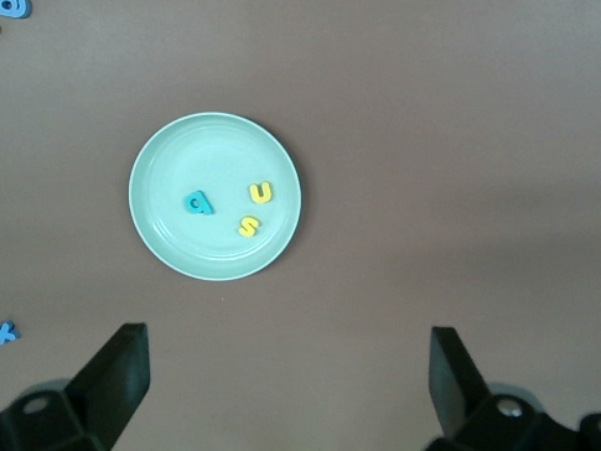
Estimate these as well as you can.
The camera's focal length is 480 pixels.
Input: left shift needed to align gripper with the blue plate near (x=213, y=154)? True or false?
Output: true
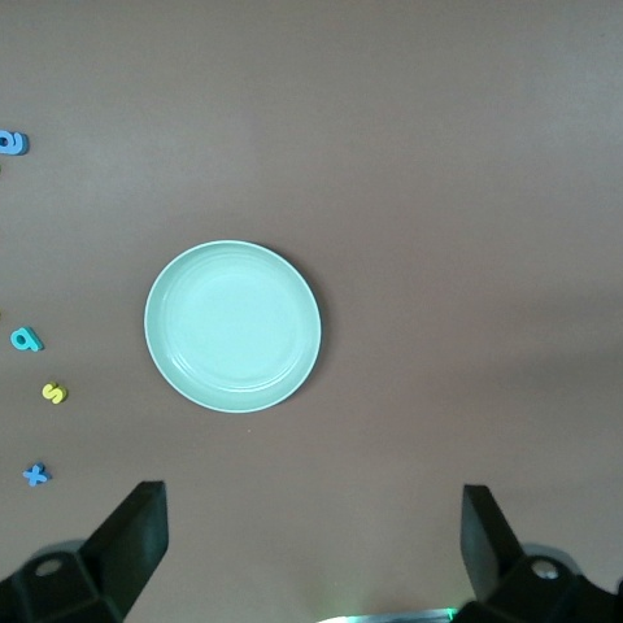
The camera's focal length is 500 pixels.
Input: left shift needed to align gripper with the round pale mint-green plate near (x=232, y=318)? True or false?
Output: true
